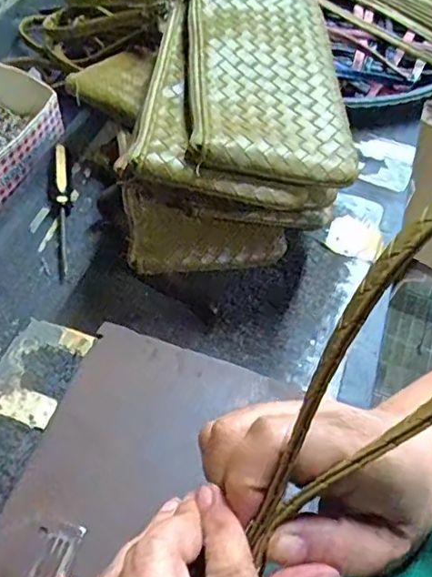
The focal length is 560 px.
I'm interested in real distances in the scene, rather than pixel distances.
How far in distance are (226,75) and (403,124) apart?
0.276 meters

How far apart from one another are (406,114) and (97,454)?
1.505 ft

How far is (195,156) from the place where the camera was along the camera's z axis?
33.3 cm

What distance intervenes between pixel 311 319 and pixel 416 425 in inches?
9.83

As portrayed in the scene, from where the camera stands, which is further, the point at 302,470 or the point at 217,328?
the point at 217,328

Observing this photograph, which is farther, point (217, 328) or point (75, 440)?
point (217, 328)

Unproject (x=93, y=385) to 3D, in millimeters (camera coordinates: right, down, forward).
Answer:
(-72, 56, 333)

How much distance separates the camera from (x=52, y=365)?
1.164ft

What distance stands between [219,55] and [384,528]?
0.311m

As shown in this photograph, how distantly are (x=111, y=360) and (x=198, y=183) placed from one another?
0.120 meters

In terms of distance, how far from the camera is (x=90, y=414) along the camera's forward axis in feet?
1.060

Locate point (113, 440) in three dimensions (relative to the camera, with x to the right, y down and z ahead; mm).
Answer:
(-57, 84, 316)

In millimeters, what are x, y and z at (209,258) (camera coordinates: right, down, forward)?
(-4, -21, 387)

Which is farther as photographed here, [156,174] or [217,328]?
[217,328]

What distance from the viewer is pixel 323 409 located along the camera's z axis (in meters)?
0.209

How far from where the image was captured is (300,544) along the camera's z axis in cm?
18.8

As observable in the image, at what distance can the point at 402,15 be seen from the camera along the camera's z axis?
635 mm

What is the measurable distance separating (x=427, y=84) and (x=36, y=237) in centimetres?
44.1

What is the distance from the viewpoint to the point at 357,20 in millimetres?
630

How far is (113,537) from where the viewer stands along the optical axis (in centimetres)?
29.2

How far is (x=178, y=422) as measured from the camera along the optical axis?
0.325 m

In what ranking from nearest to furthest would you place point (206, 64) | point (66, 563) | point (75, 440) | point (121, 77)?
1. point (66, 563)
2. point (75, 440)
3. point (206, 64)
4. point (121, 77)

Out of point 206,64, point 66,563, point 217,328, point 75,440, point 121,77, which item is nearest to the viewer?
point 66,563
